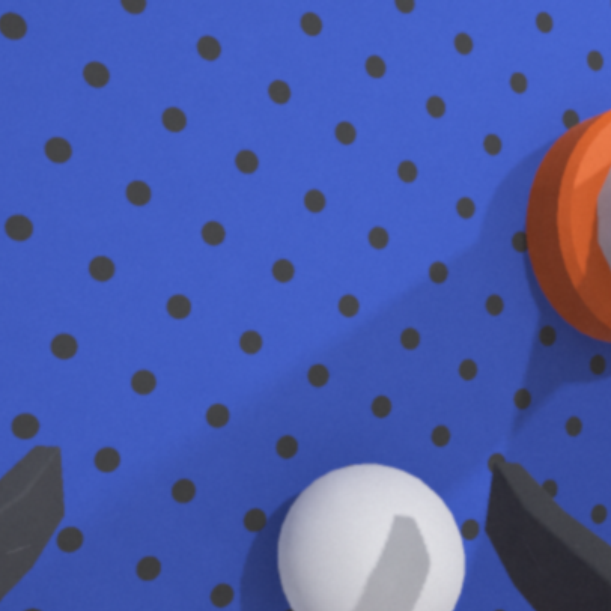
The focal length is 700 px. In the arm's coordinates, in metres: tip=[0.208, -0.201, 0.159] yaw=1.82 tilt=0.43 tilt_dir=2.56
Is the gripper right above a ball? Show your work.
Ball: at (370, 560)
Going straight down, the gripper lands at: (209, 448)
Offset right in the image ≈ 0.032 m
Offset up in the image ≈ -0.023 m
Image right, in the arm's axes = (cos(yaw), sin(yaw)) = (cos(1.82), sin(1.82)) = (-0.247, 0.969)
Image up, in the arm's axes = (-sin(yaw), cos(yaw)) = (-0.969, -0.247)
Move = offset right × image right + offset up × image up = 0.032 × (-0.247, 0.969) + (-0.023) × (-0.969, -0.247) = (0.014, 0.037) m
New position = tip + move = (0.208, -0.201) + (0.014, 0.037) = (0.222, -0.164) m
Distance to move = √(0.014² + 0.037²) = 0.040 m
Lined up (within 0.02 m)? 0.040 ≥ 0.02, so no
